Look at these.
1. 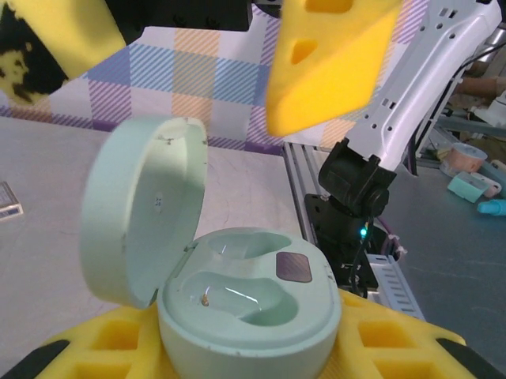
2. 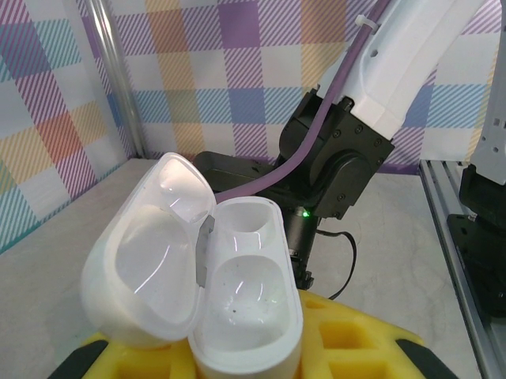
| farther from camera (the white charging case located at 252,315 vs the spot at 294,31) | the spot at 294,31 |
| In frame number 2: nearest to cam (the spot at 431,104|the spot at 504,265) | the spot at 504,265 |
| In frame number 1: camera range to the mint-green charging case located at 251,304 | 7.5 cm |
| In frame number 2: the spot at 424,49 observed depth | 21.3 cm |
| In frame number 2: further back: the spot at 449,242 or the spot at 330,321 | the spot at 449,242 |
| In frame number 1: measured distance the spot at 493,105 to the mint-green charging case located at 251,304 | 138.1 cm |
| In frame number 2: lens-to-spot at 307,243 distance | 26.1 cm |
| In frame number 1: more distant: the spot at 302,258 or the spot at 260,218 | the spot at 260,218 |
